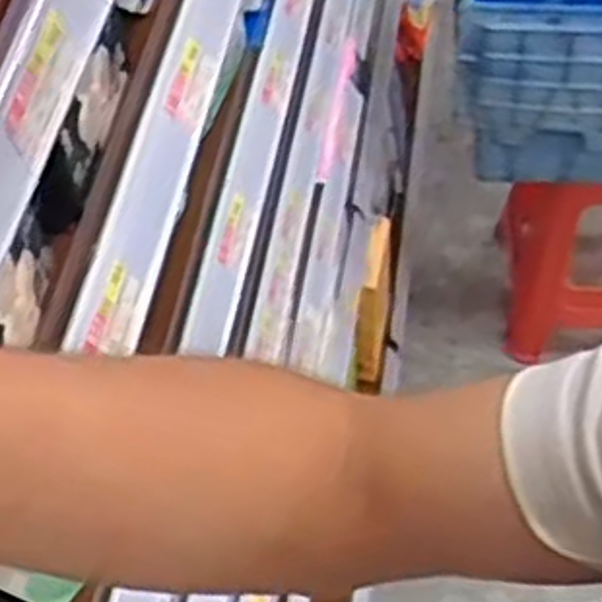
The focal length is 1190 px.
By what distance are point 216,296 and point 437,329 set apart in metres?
1.348

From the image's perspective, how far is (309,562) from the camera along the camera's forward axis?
417mm

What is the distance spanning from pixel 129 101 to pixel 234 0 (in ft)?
0.534

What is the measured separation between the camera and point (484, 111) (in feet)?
5.280

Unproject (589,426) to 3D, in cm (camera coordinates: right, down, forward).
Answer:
(9.1, 3.9, 36.9)

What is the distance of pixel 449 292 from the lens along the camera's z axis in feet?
7.211

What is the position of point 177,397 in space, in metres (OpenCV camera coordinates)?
(-0.040, 0.031, 0.389)

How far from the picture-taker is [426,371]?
2.057m

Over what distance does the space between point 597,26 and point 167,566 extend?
1.244m

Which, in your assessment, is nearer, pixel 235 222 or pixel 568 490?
pixel 568 490

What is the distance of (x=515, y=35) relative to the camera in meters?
1.500

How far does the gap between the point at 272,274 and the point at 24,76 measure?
1.883 feet

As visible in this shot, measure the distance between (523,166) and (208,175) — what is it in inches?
40.25

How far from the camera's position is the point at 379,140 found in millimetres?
1960

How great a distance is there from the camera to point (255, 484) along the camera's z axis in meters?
0.395

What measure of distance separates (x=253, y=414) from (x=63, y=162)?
0.208 meters

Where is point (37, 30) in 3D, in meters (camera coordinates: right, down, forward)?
(-0.100, -0.103, 0.457)

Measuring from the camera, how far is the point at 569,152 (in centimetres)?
170.1

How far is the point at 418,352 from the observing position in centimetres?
204.6
